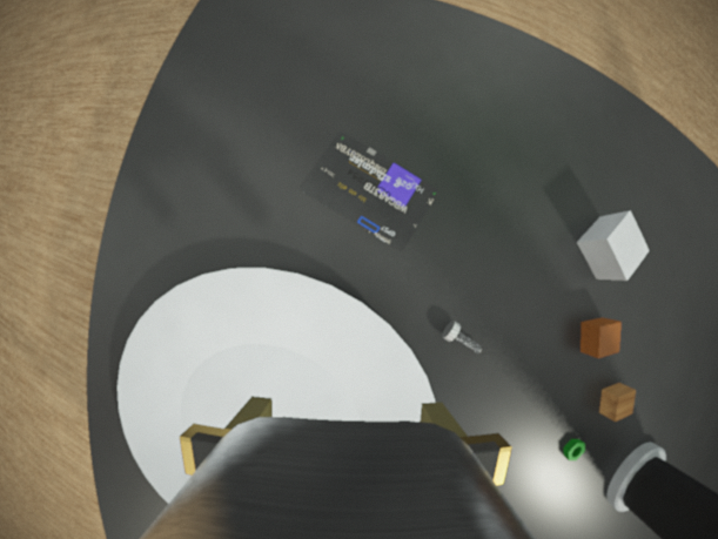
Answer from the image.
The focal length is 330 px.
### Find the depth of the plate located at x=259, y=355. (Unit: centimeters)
about 22.4 cm

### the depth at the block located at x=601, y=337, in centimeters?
about 20.7 cm

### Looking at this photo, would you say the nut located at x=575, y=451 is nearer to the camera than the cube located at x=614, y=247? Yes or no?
no

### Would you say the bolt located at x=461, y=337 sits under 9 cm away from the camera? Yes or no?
no

